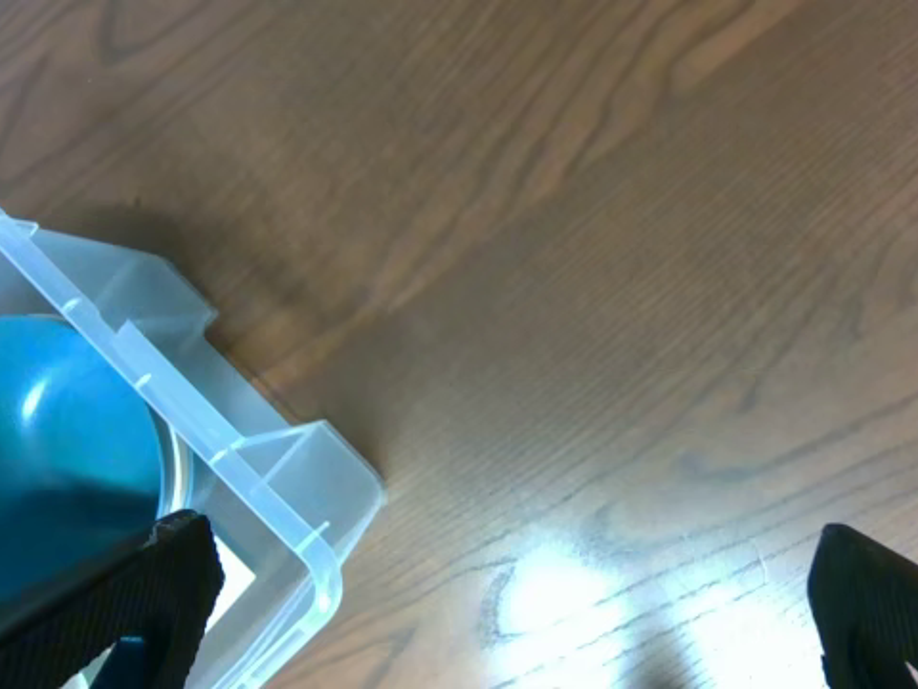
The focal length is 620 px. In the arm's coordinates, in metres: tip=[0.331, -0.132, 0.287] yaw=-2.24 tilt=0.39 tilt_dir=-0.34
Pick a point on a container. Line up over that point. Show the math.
Container: at (287, 490)
Spot straight below the gripper: (572, 371)
Offset right in the image ≈ -0.141 m
Offset up in the image ≈ -0.054 m
Image right, in the arm's axes = (cos(yaw), sin(yaw)) = (cos(-2.24), sin(-2.24)) = (-0.620, -0.784)
Image up, in the arm's axes = (-sin(yaw), cos(yaw)) = (0.784, -0.620)
Move = offset right × image right + offset up × image up = -0.141 × (-0.620, -0.784) + (-0.054) × (0.784, -0.620) = (0.045, 0.144) m
New position = tip + move = (0.331, -0.132) + (0.045, 0.144) = (0.376, 0.012) m
Length of the move = √(0.045² + 0.144²) = 0.151 m
Lined up before the move (within 0.02 m)? 0.151 ≥ 0.02, so no
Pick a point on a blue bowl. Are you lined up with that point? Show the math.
Blue bowl: at (27, 431)
Spot straight below the gripper: (572, 371)
Offset right in the image ≈ -0.354 m
Offset up in the image ≈ -0.042 m
Image right, in the arm's axes = (cos(yaw), sin(yaw)) = (cos(-2.24), sin(-2.24)) = (-0.620, -0.784)
Image up, in the arm's axes = (-sin(yaw), cos(yaw)) = (0.784, -0.620)
Move = offset right × image right + offset up × image up = -0.354 × (-0.620, -0.784) + (-0.042) × (0.784, -0.620) = (0.187, 0.304) m
New position = tip + move = (0.331, -0.132) + (0.187, 0.304) = (0.518, 0.172) m
Length of the move = √(0.187² + 0.304²) = 0.357 m
Lined up (within 0.02 m)? 0.357 ≥ 0.02, so no
